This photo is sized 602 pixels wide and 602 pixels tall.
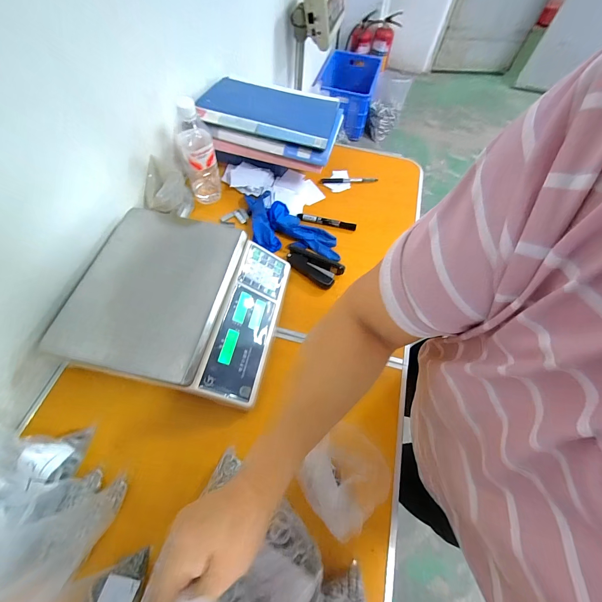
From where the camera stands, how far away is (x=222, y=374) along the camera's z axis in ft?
1.48

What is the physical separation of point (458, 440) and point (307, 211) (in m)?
0.58

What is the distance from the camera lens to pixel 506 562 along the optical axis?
0.664ft

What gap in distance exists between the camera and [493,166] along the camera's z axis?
0.17m

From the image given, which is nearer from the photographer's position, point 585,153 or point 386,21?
point 585,153

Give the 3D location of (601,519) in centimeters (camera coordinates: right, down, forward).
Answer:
(15.1, 11.0, 14.6)

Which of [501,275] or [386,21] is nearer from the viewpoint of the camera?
[501,275]

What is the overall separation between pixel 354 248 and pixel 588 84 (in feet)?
1.74

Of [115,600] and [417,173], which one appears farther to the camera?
[417,173]

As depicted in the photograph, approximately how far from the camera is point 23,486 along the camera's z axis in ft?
1.19

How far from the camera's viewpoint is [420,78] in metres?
1.64

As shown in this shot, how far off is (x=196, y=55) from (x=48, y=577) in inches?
56.00

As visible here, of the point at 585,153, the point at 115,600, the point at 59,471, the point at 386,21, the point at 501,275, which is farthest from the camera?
the point at 386,21

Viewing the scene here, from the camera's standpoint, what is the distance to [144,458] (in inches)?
17.49

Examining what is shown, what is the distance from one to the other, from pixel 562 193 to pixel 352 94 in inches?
65.90

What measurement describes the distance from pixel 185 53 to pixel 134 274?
107.9cm

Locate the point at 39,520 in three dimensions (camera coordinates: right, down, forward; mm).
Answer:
(-320, 268, 354)

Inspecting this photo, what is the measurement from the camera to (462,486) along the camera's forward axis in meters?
0.23

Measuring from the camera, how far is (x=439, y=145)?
168.0 centimetres

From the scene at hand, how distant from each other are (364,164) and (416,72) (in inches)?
57.86

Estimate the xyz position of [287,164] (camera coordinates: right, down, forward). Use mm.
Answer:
(-30, -310, 656)

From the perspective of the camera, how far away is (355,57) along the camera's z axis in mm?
1492

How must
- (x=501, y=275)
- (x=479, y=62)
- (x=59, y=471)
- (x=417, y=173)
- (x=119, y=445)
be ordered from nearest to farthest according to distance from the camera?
(x=501, y=275) < (x=59, y=471) < (x=119, y=445) < (x=417, y=173) < (x=479, y=62)
